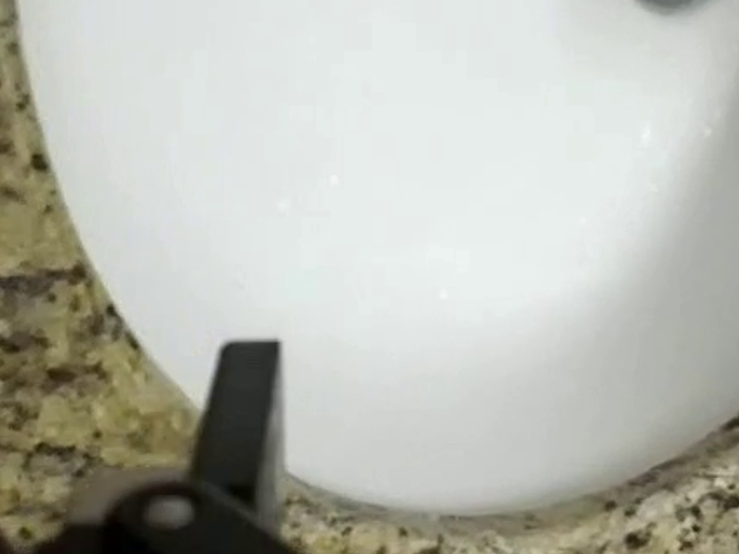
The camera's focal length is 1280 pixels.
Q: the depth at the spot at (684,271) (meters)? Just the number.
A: 0.521
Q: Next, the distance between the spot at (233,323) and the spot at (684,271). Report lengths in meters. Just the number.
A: 0.196
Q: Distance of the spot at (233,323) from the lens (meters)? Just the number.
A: 0.434
